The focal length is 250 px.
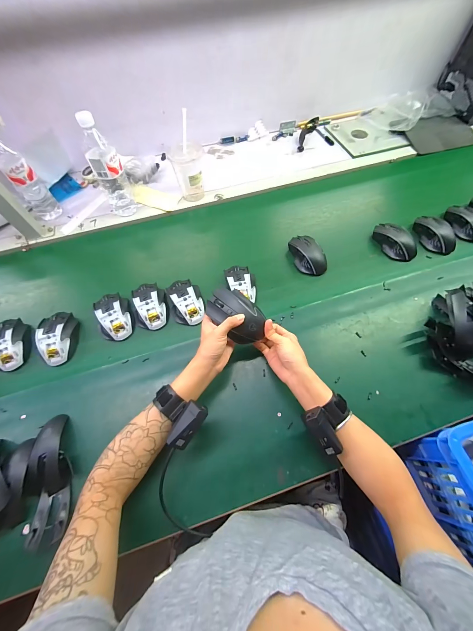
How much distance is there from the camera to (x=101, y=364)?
0.51 meters

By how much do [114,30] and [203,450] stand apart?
3.157 ft

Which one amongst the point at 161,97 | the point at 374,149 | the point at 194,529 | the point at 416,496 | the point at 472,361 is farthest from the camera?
the point at 374,149

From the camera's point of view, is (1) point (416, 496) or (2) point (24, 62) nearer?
(1) point (416, 496)

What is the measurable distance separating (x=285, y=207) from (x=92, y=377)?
637 mm

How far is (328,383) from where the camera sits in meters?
0.47

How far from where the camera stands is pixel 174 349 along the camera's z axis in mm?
521

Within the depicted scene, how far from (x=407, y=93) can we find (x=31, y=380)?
4.614 feet

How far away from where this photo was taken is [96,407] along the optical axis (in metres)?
0.47

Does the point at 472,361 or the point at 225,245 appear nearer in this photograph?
the point at 472,361

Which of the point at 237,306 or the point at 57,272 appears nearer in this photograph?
the point at 237,306

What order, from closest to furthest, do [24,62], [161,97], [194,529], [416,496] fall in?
1. [416,496]
2. [194,529]
3. [24,62]
4. [161,97]

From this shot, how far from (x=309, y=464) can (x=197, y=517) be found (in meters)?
0.20

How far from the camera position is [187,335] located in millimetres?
540

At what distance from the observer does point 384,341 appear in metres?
0.50

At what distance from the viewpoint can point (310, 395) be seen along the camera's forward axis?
40.3 cm

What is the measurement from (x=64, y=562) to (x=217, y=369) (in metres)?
0.27

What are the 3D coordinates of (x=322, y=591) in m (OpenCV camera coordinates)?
(0.075, 0.243, 0.217)

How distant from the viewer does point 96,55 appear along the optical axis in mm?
610

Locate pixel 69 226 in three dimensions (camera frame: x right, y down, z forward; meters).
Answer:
(-0.464, -0.247, 0.685)

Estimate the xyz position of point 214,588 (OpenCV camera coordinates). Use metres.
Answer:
(-0.020, 0.247, 0.223)

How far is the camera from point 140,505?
385 millimetres

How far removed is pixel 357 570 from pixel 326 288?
463 millimetres
